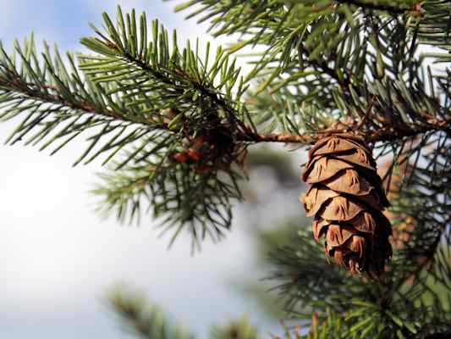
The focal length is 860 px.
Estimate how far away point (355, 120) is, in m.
0.415
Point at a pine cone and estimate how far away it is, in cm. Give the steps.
Pixel: (348, 202)
Edges: (329, 136), (370, 275)
Size in pixels = √((370 − 329)² + (275 − 136)²) = 145 px
True size ≈ 6.3 cm
Depth = focal length × true size / size in pixels = 860 × 6.3 / 145 = 37.4 cm
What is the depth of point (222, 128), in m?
0.425
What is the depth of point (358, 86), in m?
0.414
